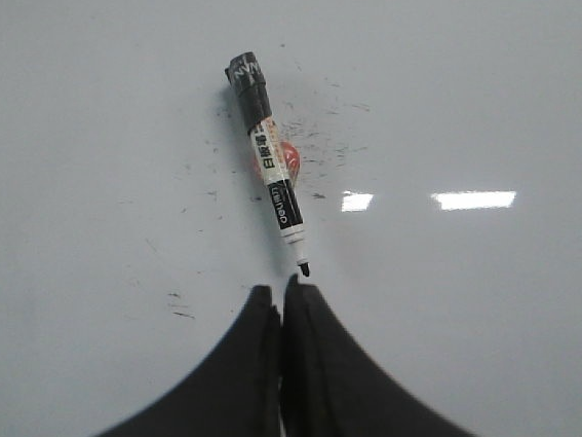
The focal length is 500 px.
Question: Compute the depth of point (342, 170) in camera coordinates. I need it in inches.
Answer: About 12.7 inches.

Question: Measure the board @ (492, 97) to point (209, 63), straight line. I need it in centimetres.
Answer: About 18.2 centimetres.

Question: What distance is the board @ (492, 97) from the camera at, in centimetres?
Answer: About 32.1 centimetres.

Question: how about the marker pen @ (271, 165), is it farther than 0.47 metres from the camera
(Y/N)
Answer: N.

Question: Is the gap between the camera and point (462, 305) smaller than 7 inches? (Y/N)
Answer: N.

